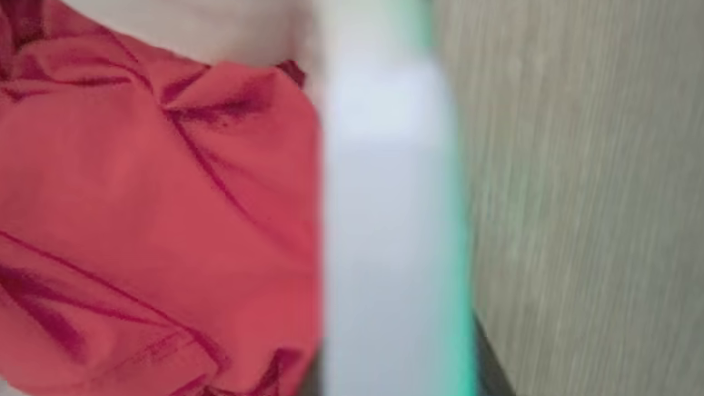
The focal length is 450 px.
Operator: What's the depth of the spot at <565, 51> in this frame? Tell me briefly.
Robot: The spot at <565, 51> lies at roughly 172 millimetres from the camera.
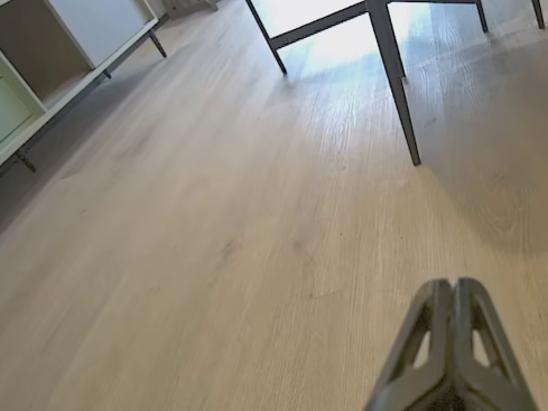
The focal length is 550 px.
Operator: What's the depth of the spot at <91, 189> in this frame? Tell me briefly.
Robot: The spot at <91, 189> lies at roughly 1877 millimetres from the camera.
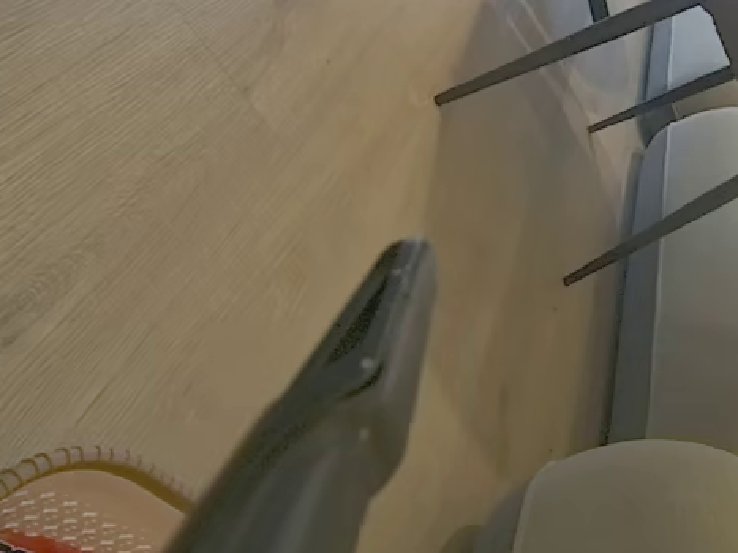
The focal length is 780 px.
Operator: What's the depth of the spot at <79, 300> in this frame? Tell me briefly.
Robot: The spot at <79, 300> lies at roughly 643 millimetres from the camera.
